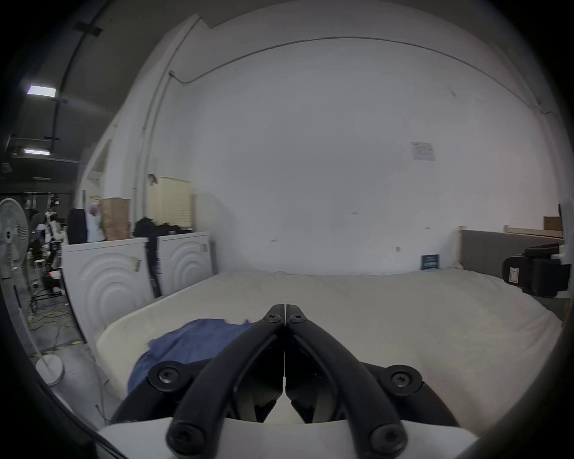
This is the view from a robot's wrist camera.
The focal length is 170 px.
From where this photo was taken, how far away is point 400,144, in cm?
106.2 cm
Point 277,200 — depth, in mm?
1361 mm
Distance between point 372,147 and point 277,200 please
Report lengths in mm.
889 mm
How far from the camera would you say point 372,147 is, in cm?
113.1 cm
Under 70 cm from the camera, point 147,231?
no
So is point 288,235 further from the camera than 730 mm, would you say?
yes
